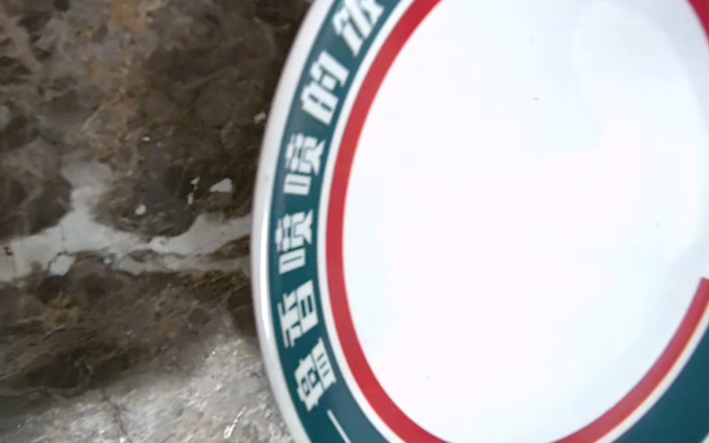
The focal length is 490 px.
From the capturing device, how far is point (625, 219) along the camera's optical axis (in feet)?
0.542

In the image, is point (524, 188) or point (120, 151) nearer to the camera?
point (120, 151)

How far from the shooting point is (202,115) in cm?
11.7

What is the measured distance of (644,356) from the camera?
0.174 m

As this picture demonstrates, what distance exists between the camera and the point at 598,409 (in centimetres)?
16.8

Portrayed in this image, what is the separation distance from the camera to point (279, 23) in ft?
0.396

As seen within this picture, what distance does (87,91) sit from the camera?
104 millimetres

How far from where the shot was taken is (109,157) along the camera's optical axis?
10.8cm

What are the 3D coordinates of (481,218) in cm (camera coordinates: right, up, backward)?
(3.4, 0.1, -14.3)

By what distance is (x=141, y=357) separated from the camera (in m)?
0.120

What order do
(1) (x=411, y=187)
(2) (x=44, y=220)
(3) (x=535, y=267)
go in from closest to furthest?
(2) (x=44, y=220)
(1) (x=411, y=187)
(3) (x=535, y=267)

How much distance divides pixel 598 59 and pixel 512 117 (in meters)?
0.030

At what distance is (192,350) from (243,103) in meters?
0.062

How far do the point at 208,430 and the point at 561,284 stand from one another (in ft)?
0.365

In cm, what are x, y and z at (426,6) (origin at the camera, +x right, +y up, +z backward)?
(1.6, 4.6, -11.6)

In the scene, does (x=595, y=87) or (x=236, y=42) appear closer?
(x=236, y=42)

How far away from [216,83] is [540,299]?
11.1 centimetres

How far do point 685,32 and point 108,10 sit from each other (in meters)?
0.156

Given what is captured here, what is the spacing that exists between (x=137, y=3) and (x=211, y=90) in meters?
0.024

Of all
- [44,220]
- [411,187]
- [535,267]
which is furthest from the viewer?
[535,267]

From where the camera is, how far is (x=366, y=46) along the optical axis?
0.107m

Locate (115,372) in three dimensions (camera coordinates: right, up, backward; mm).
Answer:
(-61, -36, -118)
